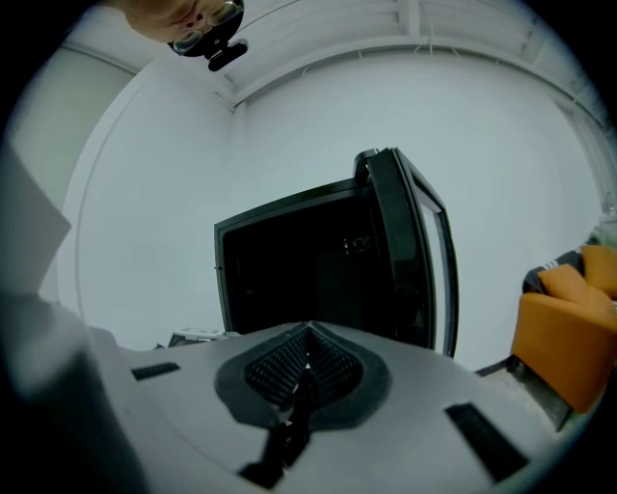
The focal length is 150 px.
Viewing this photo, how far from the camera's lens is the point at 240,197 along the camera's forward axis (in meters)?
0.99

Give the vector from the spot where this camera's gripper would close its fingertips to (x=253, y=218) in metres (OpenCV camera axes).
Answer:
(-0.107, -0.110, 0.173)

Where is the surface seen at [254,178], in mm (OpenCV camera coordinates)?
(-408, -504, 973)

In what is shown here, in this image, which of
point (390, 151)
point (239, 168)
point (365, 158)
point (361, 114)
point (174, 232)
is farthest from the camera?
point (239, 168)

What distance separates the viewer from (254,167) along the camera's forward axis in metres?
0.98

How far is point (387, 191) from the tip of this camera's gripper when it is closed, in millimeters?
164

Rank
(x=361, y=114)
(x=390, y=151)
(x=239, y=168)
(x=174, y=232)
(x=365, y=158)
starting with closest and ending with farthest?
(x=390, y=151) → (x=365, y=158) → (x=174, y=232) → (x=361, y=114) → (x=239, y=168)

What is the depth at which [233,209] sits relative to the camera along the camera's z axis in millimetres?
996

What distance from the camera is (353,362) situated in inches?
2.38

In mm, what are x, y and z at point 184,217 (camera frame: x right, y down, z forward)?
(-755, -176, 713)

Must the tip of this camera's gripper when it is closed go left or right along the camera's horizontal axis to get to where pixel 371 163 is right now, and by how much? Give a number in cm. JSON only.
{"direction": "right", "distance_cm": 8.8}

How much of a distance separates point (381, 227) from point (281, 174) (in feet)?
2.94

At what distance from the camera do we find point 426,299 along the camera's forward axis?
0.418 feet

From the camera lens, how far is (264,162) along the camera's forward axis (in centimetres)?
95.8

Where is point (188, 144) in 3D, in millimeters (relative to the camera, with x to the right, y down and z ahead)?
(-860, -728, 725)

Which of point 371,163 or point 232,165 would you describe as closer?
point 371,163

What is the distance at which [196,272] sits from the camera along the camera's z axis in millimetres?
736

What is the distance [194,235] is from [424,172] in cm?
139.7

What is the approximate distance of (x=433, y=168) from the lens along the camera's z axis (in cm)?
61.4

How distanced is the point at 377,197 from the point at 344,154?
791 mm

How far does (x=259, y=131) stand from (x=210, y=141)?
1.372ft

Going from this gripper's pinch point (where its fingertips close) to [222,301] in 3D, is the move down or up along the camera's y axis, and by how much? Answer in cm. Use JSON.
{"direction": "down", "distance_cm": 7.5}

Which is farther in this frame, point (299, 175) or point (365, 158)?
point (299, 175)

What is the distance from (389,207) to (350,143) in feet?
2.84

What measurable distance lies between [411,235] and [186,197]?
1103 millimetres

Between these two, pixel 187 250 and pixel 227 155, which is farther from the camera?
pixel 227 155

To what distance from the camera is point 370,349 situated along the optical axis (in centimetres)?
6.6
